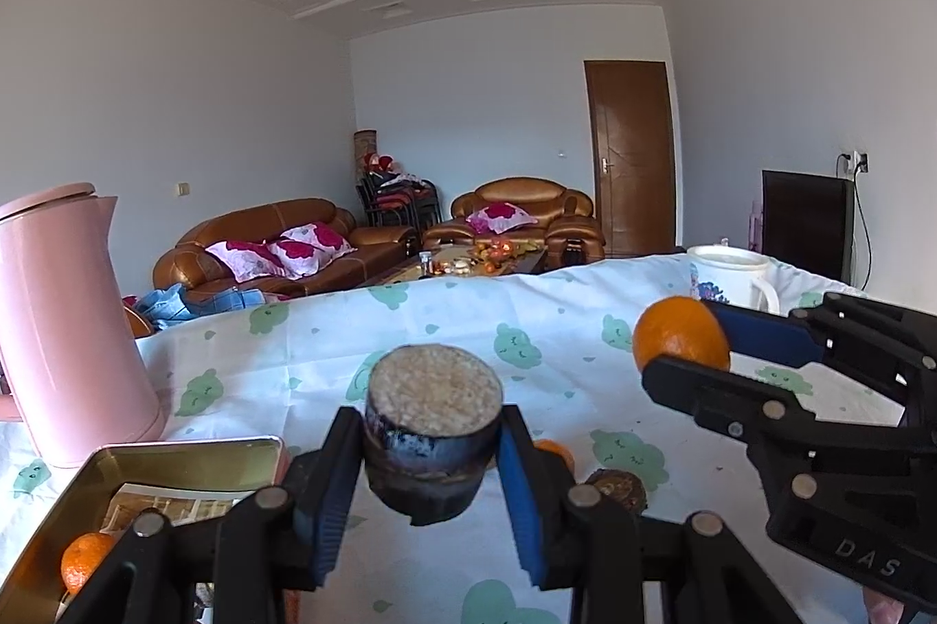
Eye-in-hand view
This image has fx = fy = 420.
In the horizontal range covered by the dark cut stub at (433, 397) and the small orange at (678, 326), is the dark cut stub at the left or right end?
left

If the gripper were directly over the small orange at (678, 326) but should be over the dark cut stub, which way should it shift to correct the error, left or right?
left

